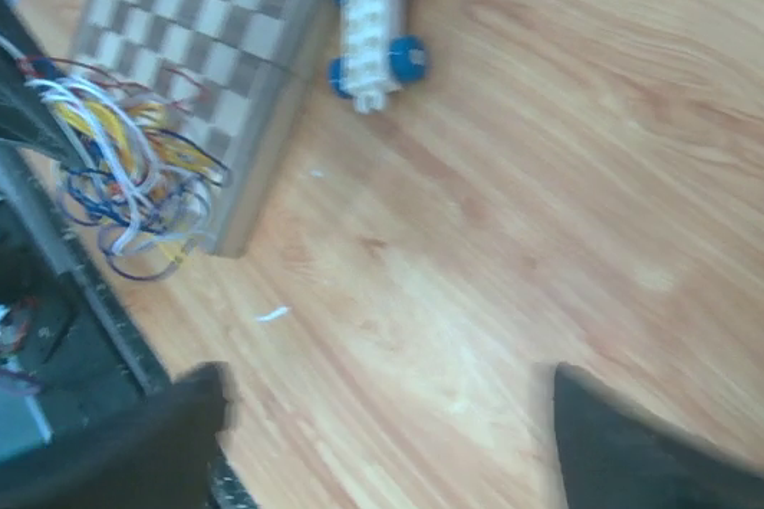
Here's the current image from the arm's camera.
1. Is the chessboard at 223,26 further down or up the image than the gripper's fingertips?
Up
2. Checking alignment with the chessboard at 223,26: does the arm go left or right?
Left
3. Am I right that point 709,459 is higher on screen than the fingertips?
No
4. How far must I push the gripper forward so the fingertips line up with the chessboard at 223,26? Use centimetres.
Around 37.6 centimetres
